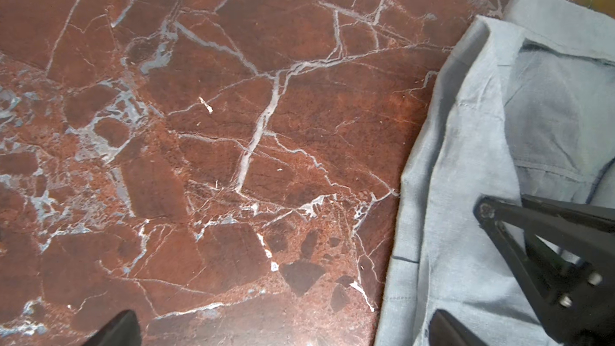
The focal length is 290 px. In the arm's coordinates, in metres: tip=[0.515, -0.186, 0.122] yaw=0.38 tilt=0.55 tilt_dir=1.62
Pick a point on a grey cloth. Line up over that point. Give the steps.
Grey cloth: at (557, 117)
Where the gripper would land: (250, 250)
Gap right in the picture ≈ 0.233 m
Gap up in the picture ≈ 0.089 m
Picture right, in the arm's axes = (cos(yaw), sin(yaw)) = (cos(0.38), sin(0.38)) = (0.929, 0.371)
Picture up, in the arm's axes = (-sin(yaw), cos(yaw)) = (-0.371, 0.929)
Move = gap right · picture right + gap up · picture up = 0.233 · (0.929, 0.371) + 0.089 · (-0.371, 0.929) = (0.183, 0.169) m
Goal = tip + move = (0.515, -0.186) + (0.183, 0.169) = (0.698, -0.017) m
Length of the move = √(0.183² + 0.169²) = 0.249 m
Lined up already (within 0.02 m)? 0.249 ≥ 0.02, so no
